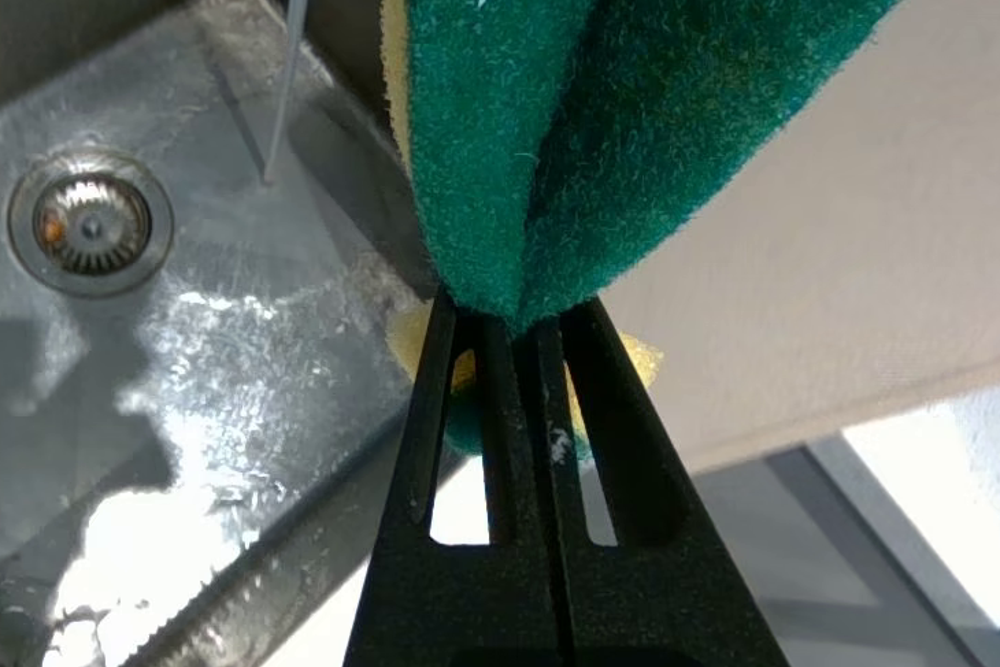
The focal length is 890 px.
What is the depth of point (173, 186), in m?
0.68
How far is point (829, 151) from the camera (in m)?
0.30
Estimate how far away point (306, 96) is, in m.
0.74
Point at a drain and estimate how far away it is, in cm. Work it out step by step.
Position in the image: (89, 211)
Endpoints: (9, 234), (170, 214)
Apparent size = sqrt((170 - 9)**2 + (234 - 214)**2) = 162 px
Physical size ~ 11.2 cm
Depth = focal length * physical size / apparent size = 890 * 11.2 / 162 = 61.5 cm
